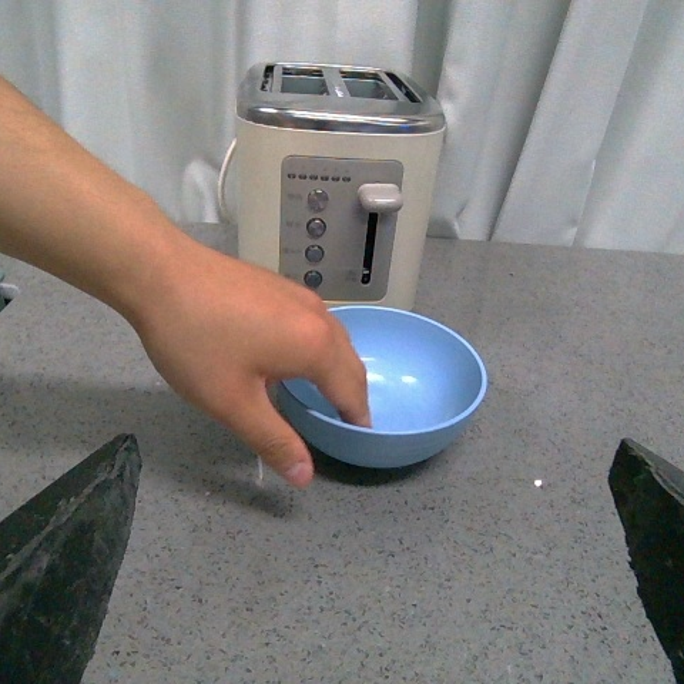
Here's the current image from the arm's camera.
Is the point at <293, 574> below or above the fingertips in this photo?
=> The point at <293, 574> appears below the fingertips in the photo.
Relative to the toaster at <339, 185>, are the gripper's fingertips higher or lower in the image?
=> The gripper's fingertips are lower in the image.
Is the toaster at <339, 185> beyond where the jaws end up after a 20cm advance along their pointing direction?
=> Yes.
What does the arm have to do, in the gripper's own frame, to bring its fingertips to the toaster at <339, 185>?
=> It's 0.007m to the right, 0.035m down and 0.333m forward in the gripper's frame.
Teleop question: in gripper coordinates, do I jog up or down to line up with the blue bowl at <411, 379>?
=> Move the gripper down.
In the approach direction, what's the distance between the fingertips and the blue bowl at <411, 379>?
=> 0.276m in the pointing direction.
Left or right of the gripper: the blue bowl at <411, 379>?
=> Right, as far as I can tell.
